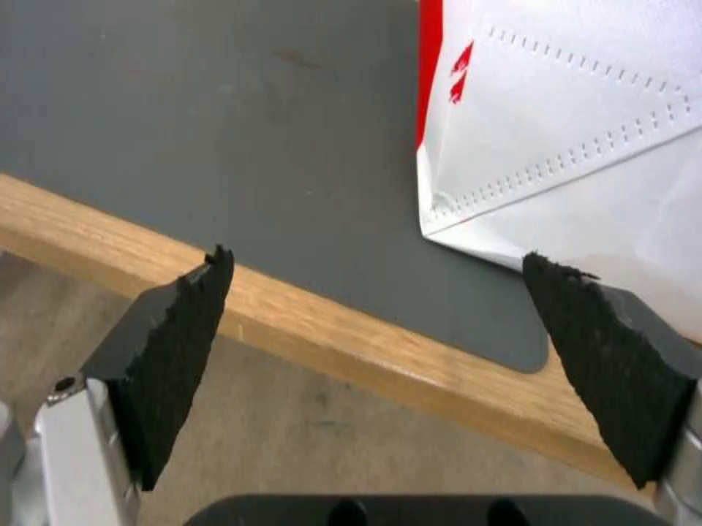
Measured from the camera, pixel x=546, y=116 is 168 millimeters away.
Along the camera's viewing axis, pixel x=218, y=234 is 228 millimeters out.
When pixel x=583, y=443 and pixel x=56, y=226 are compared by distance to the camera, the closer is pixel x=583, y=443.
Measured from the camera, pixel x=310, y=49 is 373 millimeters away.
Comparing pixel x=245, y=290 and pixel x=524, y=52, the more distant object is pixel x=245, y=290.
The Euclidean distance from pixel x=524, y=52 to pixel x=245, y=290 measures 171 millimeters.
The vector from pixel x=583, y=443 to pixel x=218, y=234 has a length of 224 millimeters.
